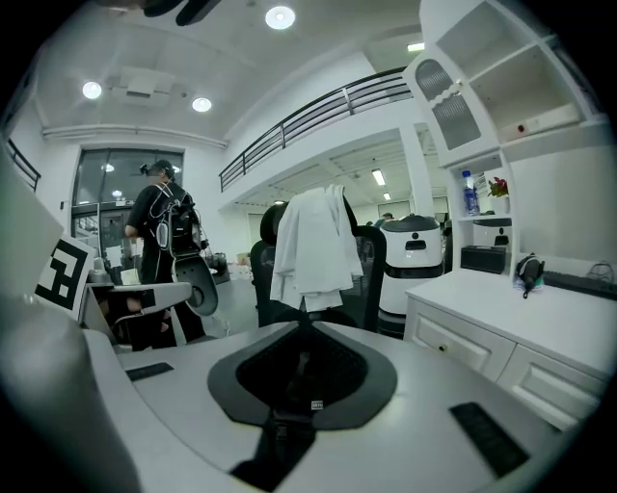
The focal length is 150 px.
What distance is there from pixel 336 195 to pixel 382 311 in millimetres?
1263

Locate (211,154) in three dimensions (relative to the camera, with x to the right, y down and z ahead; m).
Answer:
(-3.178, -3.326, 3.885)

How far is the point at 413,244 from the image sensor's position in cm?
106.5

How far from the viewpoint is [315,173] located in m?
3.374

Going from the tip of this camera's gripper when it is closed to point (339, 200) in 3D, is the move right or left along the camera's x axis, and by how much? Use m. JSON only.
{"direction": "right", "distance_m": 0.117}

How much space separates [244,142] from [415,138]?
4.178 m

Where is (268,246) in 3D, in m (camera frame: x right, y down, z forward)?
(-0.150, -0.024, 0.584)

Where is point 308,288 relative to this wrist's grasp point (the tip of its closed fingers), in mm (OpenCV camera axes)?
(16, 62, 341)

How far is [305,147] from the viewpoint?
2307 mm

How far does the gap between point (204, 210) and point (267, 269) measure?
183.81 inches

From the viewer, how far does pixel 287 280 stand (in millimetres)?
508

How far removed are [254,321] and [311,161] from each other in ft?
9.337

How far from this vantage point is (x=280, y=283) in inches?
20.14

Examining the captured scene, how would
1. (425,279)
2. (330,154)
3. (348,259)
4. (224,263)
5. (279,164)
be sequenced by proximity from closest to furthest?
(348,259) < (425,279) < (330,154) < (279,164) < (224,263)

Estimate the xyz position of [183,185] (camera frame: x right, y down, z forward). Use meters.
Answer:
(-3.587, -1.976, 3.325)

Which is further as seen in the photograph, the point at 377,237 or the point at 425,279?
the point at 425,279

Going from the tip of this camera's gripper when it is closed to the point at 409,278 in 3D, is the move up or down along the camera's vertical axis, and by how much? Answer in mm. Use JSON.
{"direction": "down", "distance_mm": 182}

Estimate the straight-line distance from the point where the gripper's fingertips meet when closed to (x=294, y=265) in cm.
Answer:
35.5

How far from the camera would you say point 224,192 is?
4.070 m

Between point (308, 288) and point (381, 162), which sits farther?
point (381, 162)

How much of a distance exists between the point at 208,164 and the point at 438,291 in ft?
19.387

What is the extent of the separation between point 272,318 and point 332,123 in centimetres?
309.3

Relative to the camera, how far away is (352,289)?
461 millimetres

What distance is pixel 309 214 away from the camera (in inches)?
17.65

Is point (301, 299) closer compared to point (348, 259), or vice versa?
point (348, 259)

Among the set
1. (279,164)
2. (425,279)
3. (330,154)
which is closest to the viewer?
(425,279)

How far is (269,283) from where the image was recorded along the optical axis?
22.11 inches
